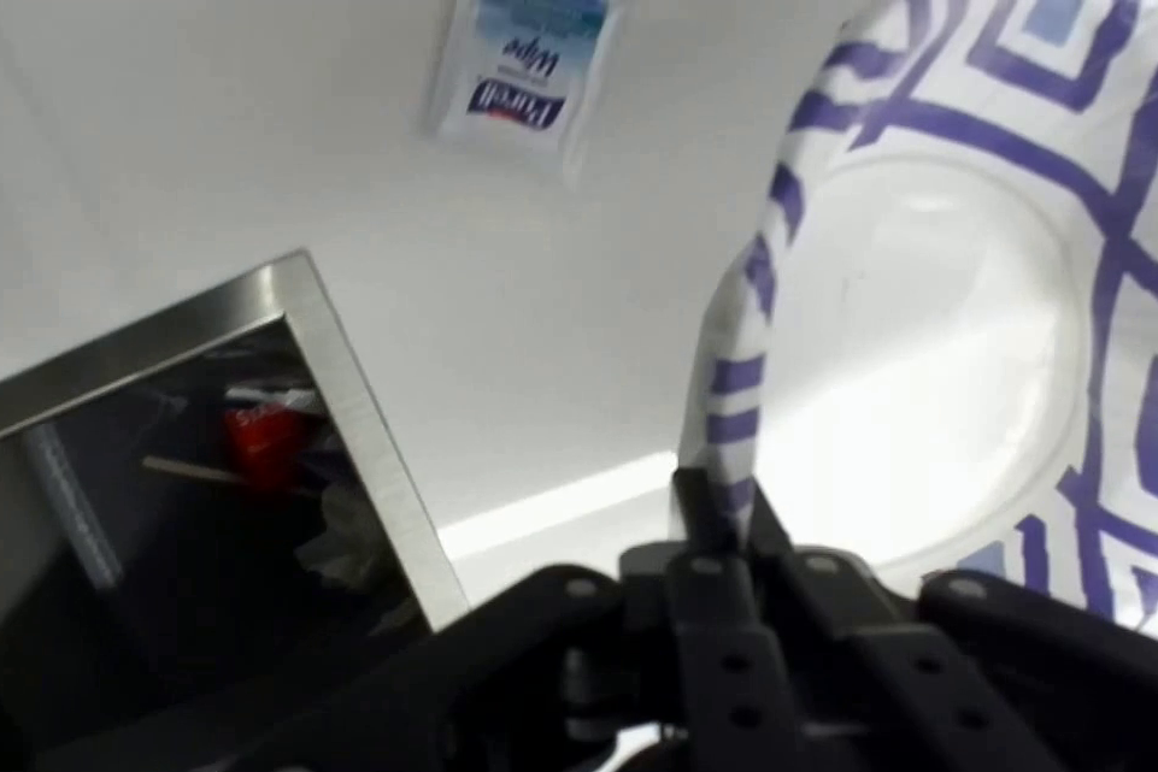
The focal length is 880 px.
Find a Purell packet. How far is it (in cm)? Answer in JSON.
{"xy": [519, 76], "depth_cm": 27.8}
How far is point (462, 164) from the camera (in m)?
0.289
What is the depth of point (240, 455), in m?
0.329
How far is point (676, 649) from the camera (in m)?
0.100
